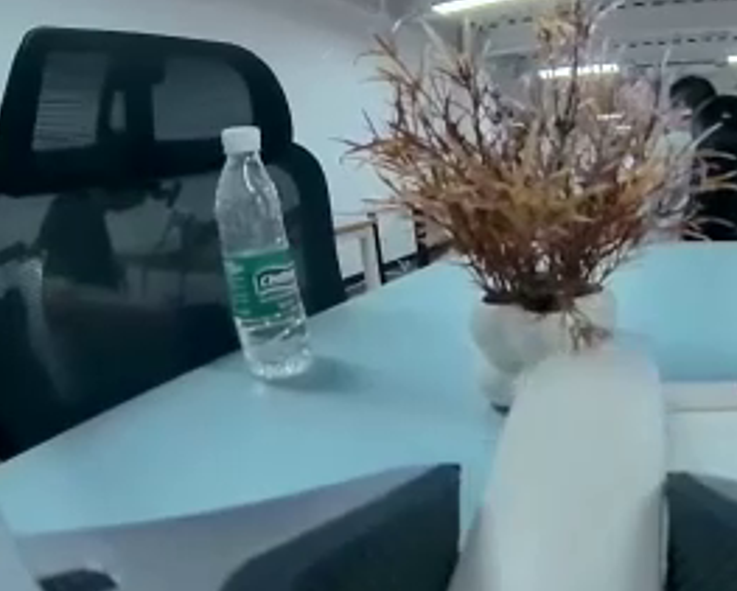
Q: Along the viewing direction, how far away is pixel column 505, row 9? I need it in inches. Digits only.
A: 143.5
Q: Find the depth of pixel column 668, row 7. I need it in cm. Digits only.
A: 328.8
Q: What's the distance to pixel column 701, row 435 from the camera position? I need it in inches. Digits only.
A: 4.9
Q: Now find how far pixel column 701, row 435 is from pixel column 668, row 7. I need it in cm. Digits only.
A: 549.9
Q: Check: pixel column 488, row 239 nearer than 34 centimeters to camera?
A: Yes.
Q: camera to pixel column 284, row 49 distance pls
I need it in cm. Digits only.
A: 320.2
